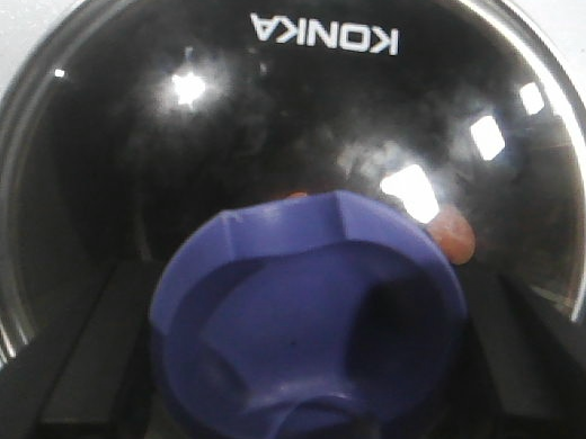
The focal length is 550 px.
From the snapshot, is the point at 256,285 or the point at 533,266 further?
the point at 533,266

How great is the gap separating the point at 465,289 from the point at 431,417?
0.02 m

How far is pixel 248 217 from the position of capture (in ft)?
0.28

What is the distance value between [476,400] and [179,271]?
0.05 metres

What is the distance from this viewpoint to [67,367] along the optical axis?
82 millimetres

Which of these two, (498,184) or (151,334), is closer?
(151,334)

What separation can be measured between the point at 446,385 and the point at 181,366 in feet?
0.14

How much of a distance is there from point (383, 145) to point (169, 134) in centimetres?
5.9

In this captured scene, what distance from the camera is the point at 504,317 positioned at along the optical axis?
9.6 cm

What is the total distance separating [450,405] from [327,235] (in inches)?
1.58

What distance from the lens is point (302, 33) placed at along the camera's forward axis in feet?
0.48

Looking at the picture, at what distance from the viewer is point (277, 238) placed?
0.09m

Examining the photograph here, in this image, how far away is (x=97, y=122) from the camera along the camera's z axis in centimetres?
15.0

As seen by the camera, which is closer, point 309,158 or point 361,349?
point 361,349

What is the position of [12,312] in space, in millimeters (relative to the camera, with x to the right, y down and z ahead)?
(-75, 25, 155)

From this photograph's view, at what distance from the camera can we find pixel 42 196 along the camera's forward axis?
15.3cm

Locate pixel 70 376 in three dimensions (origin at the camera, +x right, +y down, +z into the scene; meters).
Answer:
(-0.031, 0.022, 0.081)

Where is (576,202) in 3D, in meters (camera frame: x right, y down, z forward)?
(0.079, -0.005, 0.153)

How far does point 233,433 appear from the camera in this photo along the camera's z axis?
92 millimetres

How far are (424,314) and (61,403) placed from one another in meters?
0.06

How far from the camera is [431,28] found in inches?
5.73
